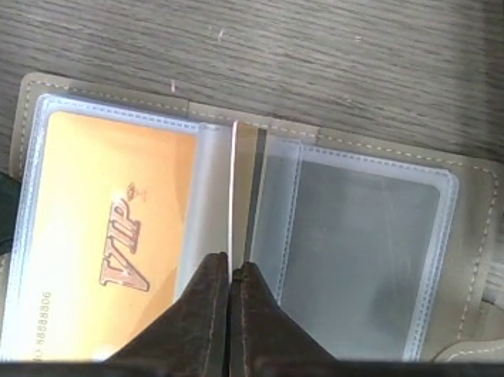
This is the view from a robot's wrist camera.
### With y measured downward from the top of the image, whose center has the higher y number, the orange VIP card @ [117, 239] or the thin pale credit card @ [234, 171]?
the orange VIP card

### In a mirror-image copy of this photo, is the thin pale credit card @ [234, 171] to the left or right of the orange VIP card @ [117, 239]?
left

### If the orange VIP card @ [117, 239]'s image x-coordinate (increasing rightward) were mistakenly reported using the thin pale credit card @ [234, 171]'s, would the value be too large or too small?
too large

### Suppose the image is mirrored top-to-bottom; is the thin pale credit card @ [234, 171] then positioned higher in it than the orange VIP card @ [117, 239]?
no

